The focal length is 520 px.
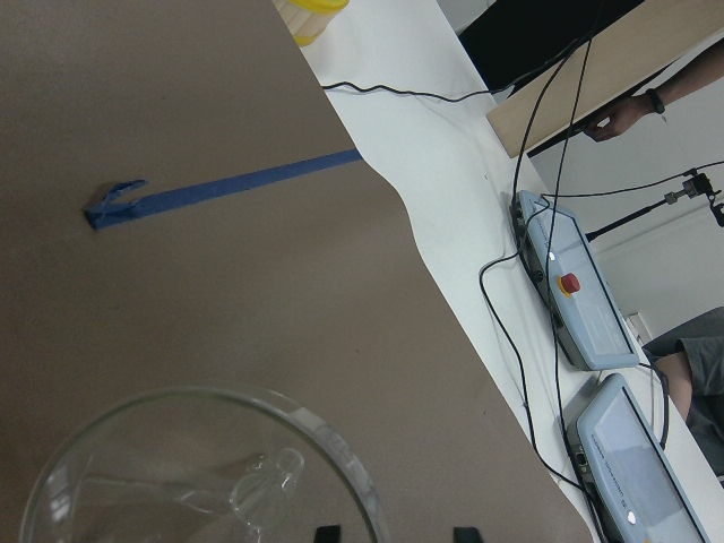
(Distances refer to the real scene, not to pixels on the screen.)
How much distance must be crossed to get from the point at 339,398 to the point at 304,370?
0.087 feet

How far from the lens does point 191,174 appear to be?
28.2cm

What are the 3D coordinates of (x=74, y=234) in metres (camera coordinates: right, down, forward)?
(-0.123, -0.017, 0.224)

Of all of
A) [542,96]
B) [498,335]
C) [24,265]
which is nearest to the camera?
[24,265]

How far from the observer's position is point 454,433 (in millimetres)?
342

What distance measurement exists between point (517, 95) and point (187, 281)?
784mm

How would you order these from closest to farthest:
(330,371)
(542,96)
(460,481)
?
(330,371), (460,481), (542,96)

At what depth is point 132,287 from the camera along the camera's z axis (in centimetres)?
23.3

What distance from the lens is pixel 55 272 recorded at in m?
0.213

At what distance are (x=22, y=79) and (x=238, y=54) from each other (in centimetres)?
14.8

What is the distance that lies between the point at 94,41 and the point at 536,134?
753 millimetres

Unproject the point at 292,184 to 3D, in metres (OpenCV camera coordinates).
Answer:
(-0.044, -0.057, 0.334)

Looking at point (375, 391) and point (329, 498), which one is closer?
point (329, 498)

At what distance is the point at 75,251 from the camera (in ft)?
0.727

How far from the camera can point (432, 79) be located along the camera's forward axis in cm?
81.6

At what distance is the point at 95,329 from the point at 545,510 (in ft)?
1.062

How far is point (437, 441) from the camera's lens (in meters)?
0.328

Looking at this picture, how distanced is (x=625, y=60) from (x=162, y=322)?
798mm

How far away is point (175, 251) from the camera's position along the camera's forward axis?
0.255m

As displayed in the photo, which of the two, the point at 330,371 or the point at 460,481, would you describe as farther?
the point at 460,481

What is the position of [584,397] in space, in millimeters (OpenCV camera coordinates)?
(307, 171, 725)

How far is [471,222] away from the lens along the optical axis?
713 mm

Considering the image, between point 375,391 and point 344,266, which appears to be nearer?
point 375,391
